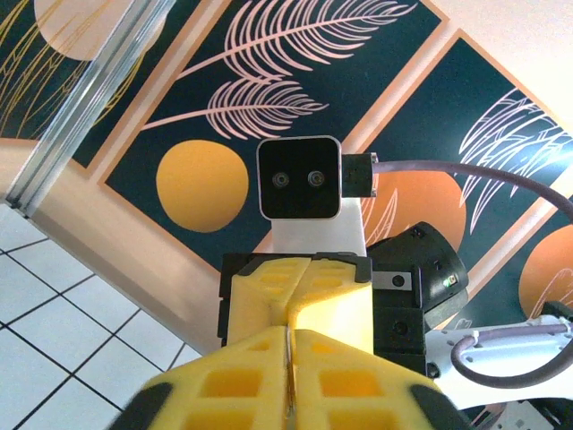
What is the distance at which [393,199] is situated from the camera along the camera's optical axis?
66.6cm

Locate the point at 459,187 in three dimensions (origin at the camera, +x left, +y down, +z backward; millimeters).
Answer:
(-326, -55, -657)

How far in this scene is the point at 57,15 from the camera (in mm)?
487

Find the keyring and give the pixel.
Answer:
[288, 359]

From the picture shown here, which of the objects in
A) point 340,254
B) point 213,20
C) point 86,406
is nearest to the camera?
point 340,254

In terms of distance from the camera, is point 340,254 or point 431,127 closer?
point 340,254

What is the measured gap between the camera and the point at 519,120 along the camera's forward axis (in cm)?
63.1

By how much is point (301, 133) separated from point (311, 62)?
0.125 meters

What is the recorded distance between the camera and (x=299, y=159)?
0.587 ft

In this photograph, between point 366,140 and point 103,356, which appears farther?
point 366,140

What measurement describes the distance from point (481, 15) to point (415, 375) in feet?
2.381

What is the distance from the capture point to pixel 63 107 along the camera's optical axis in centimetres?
62.4

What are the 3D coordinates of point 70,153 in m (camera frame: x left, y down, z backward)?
(0.409, -0.121, -0.669)

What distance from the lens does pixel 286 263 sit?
15.0 centimetres

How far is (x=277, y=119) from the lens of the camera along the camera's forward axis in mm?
649

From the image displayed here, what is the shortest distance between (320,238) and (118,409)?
40.9cm

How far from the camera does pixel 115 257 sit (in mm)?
708

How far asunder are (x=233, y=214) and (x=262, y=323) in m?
0.587
